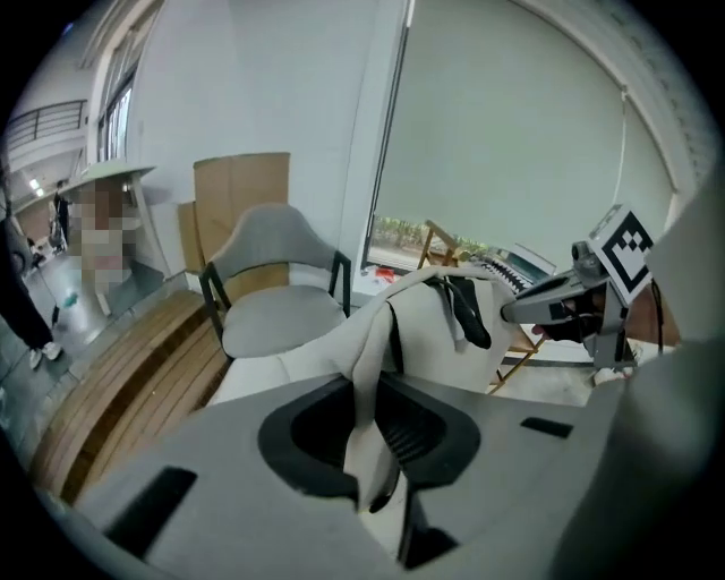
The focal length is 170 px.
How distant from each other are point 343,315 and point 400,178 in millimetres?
717

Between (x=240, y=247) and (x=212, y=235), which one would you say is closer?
(x=240, y=247)

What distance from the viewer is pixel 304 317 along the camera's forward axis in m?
0.591

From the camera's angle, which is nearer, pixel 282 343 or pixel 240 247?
pixel 282 343

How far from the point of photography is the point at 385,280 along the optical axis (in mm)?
975

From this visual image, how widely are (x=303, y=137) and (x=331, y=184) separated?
242mm

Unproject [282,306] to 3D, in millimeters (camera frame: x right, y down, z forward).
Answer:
(-313, 66, 624)

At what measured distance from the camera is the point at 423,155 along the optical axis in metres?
0.688

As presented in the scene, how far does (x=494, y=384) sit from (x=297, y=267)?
1.244 m

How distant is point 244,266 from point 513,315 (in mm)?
841

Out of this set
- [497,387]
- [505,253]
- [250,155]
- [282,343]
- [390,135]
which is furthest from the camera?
[505,253]

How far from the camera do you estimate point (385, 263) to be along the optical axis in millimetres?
1080

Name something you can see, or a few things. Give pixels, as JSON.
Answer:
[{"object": "backpack strap", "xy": [365, 340]}]

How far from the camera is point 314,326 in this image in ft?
1.849

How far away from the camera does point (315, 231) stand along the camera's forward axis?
75.1cm

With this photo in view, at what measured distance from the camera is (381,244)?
1.078 metres

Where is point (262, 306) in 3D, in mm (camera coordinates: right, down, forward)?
(-391, 66, 603)

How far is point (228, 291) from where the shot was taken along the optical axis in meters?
0.909
